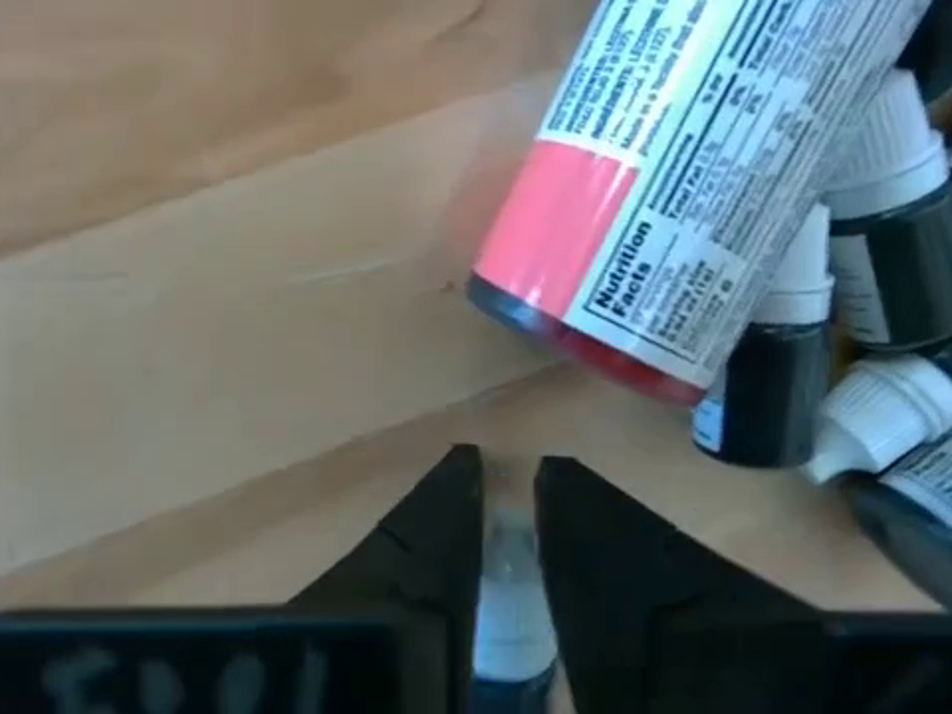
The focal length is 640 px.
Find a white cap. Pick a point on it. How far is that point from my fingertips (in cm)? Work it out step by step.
Where the fingertips would meet: pixel (511, 475), depth: about 11.0 cm
White cap: pixel (893, 407), depth: about 10.2 cm
Ahead = object depth - fingertip depth = 10.2 - 11.0 = -0.8 cm
Right of the fingertips: about 6.1 cm
Down from the fingertips: about -1.2 cm
Distance = sqrt(ahead^2 + right^2 + down^2) = sqrt((-0.8)^2 + 6.1^2 + (-1.2)^2) = 6.3 cm
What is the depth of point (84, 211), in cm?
8.6
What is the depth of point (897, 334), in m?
0.099
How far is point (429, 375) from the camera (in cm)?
10.2
